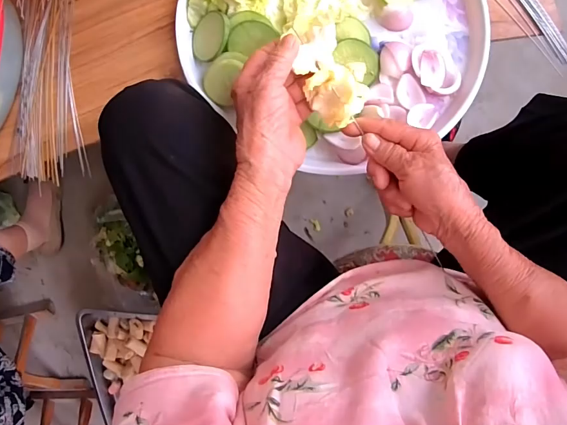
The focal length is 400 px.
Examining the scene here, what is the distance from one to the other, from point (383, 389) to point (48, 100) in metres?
0.535

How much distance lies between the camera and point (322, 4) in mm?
383

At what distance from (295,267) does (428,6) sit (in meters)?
0.331

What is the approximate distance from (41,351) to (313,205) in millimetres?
852

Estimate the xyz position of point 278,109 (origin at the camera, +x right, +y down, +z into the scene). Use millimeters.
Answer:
(-4, -84, 317)

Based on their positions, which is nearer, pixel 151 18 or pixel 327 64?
pixel 327 64

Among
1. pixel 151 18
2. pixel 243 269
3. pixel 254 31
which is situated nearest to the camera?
pixel 243 269

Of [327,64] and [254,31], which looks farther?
[254,31]

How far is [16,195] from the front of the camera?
0.825m

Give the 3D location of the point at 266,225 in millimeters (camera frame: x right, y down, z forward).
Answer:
(-14, 11, 324)

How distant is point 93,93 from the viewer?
466mm

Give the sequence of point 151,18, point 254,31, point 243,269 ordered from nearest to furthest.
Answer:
point 243,269
point 254,31
point 151,18

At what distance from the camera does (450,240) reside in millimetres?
330

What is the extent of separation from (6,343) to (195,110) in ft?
3.447

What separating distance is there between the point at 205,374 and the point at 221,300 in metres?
0.063

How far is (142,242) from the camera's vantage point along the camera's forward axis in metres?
0.340

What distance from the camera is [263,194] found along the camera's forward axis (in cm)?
31.6

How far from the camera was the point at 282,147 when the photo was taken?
32.3 cm

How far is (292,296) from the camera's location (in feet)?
1.229

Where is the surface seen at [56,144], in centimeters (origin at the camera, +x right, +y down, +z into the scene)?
(-31.5, -9.3, 48.0)

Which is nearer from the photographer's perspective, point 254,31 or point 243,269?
point 243,269

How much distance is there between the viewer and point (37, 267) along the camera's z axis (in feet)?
2.892

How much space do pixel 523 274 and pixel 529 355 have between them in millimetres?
93
